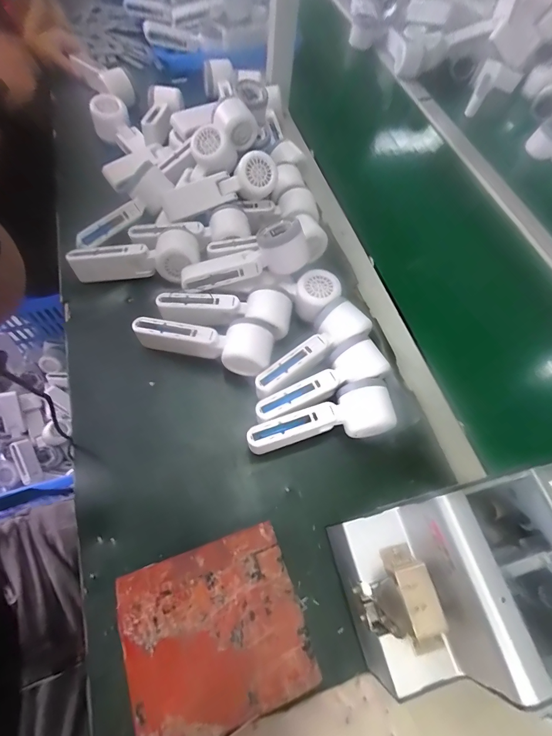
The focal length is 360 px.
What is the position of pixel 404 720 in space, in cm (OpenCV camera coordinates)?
(11.2, 30.7, 30.9)

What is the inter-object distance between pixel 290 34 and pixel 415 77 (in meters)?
0.338

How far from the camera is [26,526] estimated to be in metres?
0.469

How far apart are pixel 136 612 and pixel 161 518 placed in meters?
0.088

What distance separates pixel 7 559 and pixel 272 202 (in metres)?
0.576

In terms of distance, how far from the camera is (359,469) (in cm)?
40.7

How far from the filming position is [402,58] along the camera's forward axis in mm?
769

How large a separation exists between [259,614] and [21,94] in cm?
66.8

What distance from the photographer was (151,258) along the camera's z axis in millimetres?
457

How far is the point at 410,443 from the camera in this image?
41.9 cm

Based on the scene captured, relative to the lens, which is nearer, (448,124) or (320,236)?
(320,236)

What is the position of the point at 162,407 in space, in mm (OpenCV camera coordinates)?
(-133, 47, 418)

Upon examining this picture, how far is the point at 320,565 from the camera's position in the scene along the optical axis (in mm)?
362

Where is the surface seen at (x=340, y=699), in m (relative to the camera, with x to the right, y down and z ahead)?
(0.057, 0.292, 0.313)

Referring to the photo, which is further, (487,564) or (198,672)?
(198,672)

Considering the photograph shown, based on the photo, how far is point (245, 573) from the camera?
31.7 centimetres

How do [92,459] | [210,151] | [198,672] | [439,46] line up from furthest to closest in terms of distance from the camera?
1. [439,46]
2. [210,151]
3. [92,459]
4. [198,672]

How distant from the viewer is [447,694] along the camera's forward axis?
1.038 ft

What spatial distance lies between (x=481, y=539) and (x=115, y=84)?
76.4cm

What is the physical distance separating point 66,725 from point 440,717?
14.97 inches

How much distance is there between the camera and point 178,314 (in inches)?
17.32

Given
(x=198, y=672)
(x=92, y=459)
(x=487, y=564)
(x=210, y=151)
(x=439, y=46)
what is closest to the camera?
(x=487, y=564)
